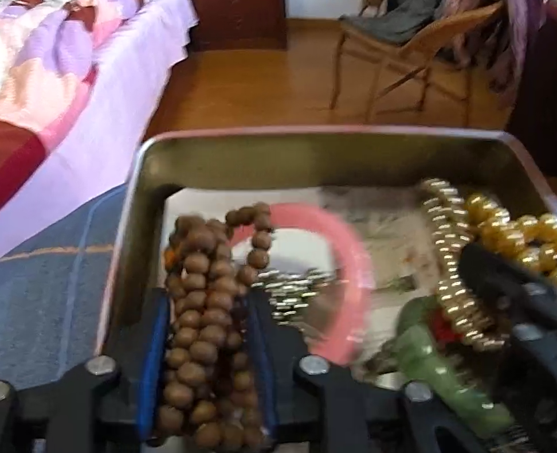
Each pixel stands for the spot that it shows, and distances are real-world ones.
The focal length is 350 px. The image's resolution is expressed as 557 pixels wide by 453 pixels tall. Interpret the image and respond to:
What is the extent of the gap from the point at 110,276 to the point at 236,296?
0.044m

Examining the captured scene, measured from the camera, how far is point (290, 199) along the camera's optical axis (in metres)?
0.189

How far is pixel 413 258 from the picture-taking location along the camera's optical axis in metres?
0.173

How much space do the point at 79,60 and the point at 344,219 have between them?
0.664 metres

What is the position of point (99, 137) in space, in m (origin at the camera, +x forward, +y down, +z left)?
(0.687, -0.199, 0.390)

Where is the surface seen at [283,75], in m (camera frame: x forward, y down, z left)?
(1.576, -0.717, -0.045)

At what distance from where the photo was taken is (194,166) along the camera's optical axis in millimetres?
171

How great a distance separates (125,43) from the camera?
0.822 meters

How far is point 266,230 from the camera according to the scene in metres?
0.129

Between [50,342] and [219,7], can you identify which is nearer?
[50,342]

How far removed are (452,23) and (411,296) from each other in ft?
2.840

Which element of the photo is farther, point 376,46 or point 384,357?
point 376,46

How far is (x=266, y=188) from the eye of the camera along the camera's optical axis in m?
0.191

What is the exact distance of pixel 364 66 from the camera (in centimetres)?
166.7

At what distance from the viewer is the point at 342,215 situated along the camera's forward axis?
186 millimetres

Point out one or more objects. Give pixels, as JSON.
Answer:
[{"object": "gold-ringed chain", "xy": [451, 256]}, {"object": "pink bangle", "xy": [348, 268]}]

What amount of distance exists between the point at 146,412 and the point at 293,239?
120 millimetres

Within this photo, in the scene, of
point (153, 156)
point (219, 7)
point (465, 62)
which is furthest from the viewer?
point (219, 7)
